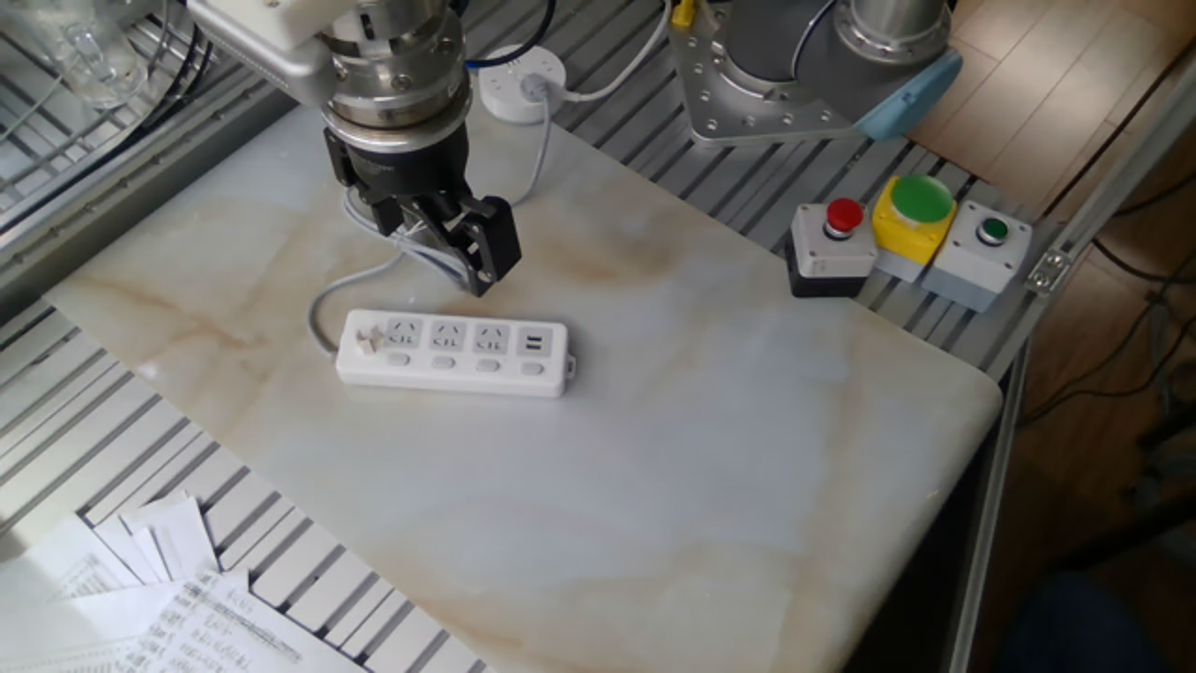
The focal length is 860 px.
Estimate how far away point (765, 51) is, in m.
0.95
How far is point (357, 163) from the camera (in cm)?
51.7
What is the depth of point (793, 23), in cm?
90.3
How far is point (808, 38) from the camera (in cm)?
89.6
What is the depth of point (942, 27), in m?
0.81
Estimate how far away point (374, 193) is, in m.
0.59
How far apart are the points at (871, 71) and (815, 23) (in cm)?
9.0
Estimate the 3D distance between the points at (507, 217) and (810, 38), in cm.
50.0
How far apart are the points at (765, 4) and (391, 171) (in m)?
0.56
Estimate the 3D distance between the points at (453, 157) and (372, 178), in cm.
5.0
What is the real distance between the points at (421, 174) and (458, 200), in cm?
3.7
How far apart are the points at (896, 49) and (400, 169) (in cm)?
53.4
